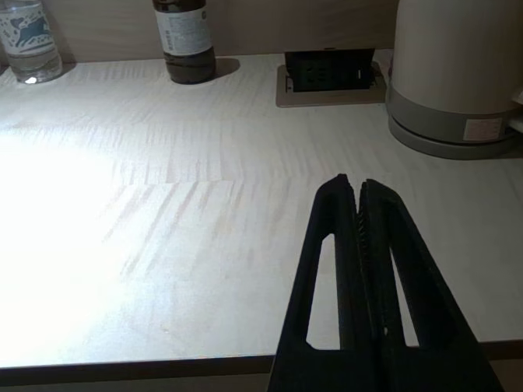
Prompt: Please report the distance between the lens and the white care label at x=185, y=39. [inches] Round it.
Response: Estimated at 24 inches.

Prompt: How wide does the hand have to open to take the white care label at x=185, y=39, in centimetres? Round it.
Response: My estimate is 6 centimetres.

